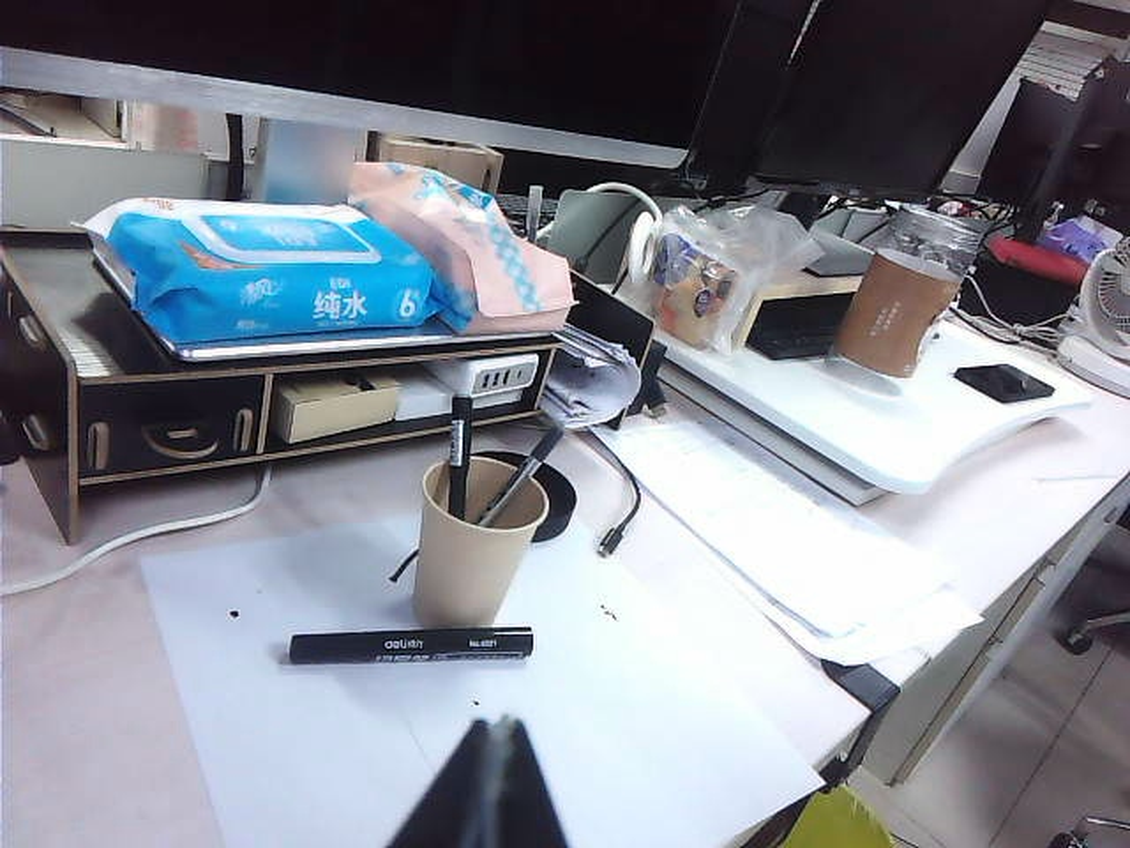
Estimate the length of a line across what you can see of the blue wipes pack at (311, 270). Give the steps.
Physical size ≈ 18.7 cm
Opposite edges: (129, 270), (431, 270)
Apparent size = 431 − 129 = 302 px
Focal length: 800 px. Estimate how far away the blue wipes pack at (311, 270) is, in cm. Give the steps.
Depth = focal length × physical size / apparent size = 800 × 18.7 / 302 = 49.5 cm
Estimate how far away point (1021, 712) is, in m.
1.739
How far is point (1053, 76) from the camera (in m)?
2.146
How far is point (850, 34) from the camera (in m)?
0.872
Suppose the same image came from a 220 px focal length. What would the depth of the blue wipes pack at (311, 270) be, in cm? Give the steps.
Depth = focal length × physical size / apparent size = 220 × 18.7 / 302 = 13.6 cm
